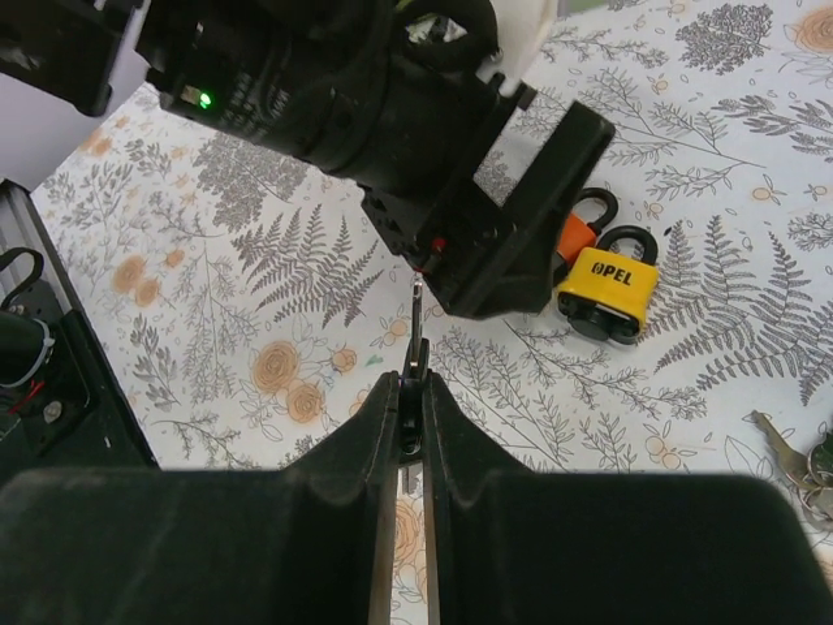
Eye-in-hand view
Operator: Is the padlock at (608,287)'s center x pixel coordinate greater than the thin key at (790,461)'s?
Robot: no
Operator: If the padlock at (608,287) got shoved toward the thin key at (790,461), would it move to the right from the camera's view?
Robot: yes
